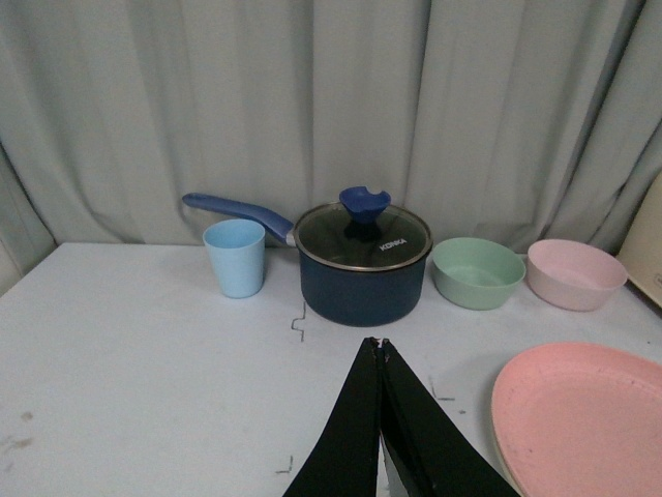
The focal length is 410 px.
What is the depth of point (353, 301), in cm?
47.6
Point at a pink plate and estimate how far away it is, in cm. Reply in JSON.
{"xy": [577, 406], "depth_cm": 39.1}
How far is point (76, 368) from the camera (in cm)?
44.3
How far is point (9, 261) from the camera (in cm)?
56.4
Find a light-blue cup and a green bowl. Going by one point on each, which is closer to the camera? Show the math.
Light-blue cup: pixel (229, 263), depth ≈ 50.5 cm
Green bowl: pixel (479, 273), depth ≈ 58.8 cm
Comparison: 50.5 < 58.8
Closer: light-blue cup
